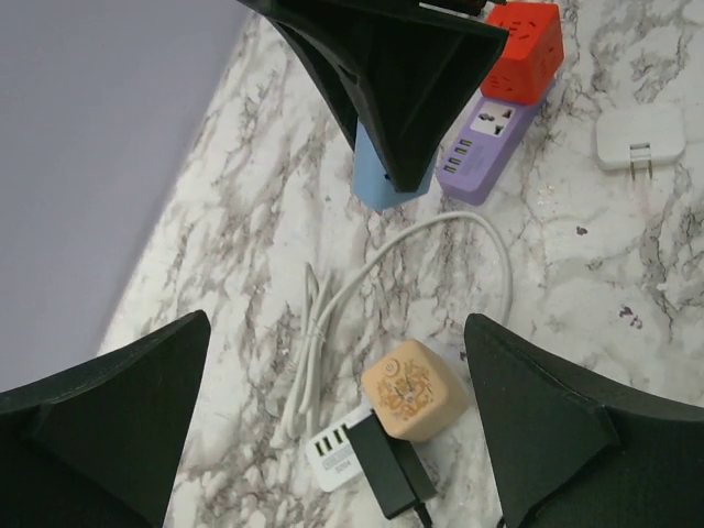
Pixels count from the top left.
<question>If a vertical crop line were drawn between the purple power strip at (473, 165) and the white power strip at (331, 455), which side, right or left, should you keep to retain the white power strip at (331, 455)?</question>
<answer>left</answer>
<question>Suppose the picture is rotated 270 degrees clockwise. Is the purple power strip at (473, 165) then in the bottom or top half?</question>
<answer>top</answer>
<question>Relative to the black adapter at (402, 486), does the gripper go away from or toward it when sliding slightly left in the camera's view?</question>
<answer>away from</answer>
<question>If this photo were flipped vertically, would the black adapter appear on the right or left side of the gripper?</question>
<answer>right</answer>
